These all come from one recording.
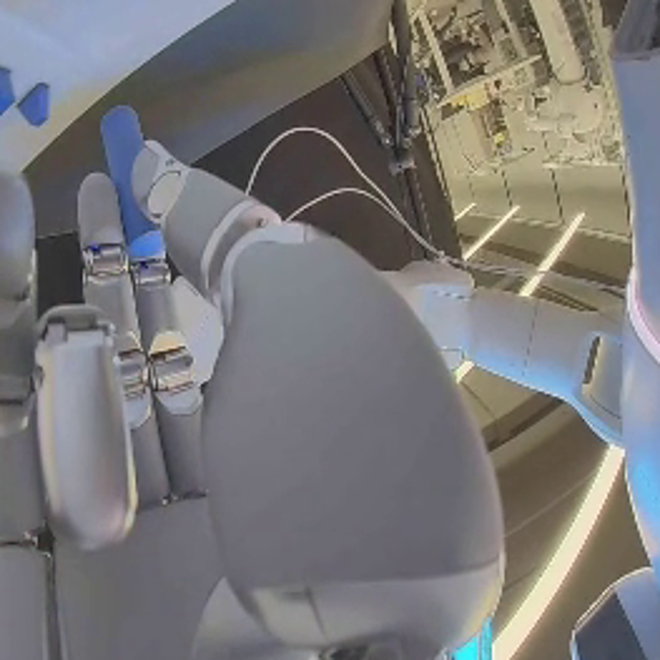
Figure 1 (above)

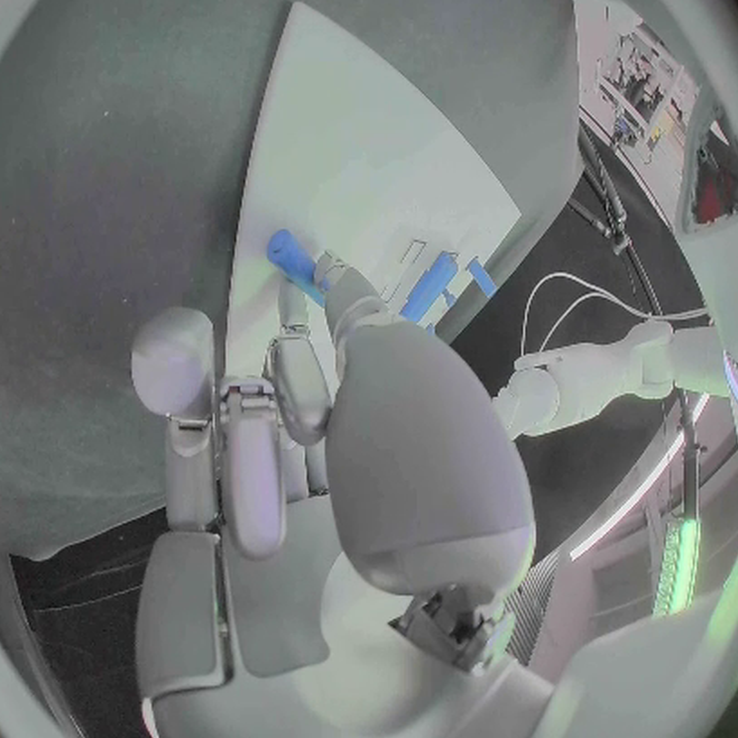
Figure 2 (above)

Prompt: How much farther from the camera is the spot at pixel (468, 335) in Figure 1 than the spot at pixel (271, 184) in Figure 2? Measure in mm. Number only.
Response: 364

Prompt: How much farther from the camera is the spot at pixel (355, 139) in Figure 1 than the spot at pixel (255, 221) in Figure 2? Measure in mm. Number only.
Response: 567

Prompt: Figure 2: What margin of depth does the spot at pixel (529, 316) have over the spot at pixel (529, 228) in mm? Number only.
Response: 260

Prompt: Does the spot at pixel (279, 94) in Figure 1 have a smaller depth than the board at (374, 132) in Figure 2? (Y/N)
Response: N

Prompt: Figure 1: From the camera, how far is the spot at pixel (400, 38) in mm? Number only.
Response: 551

